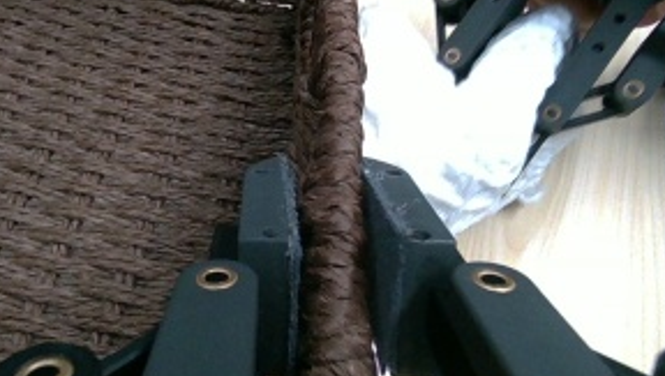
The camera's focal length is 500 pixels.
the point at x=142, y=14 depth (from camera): 10.5in.
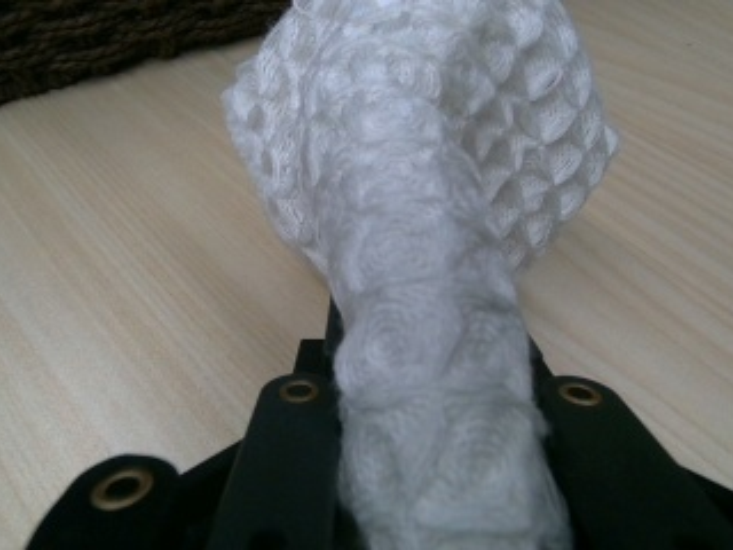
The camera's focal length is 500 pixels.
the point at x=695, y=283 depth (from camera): 6.5in.
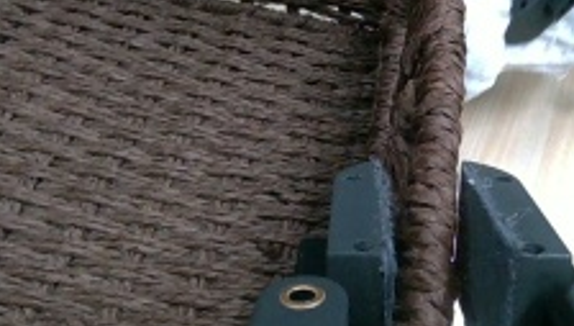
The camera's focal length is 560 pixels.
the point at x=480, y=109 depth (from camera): 11.1in.
